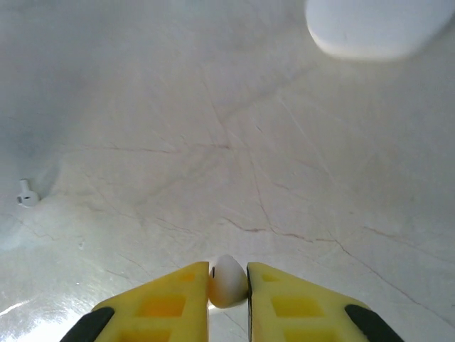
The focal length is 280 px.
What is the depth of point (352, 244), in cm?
14.7
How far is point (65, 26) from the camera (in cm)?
24.2
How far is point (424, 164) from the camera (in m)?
0.132
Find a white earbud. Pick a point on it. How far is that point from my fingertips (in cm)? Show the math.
Where the fingertips would meet: at (228, 277), depth ≈ 9.3 cm
White earbud: at (227, 286), depth ≈ 8.6 cm
Forward = object depth − fingertip depth = 8.6 − 9.3 = -0.7 cm
Right of the fingertips ≈ 0.0 cm
Down from the fingertips ≈ 0.0 cm
Straight-line distance = √(forward² + right² + down²) = √((-0.7)² + 0.0² + 0.0²) = 0.7 cm
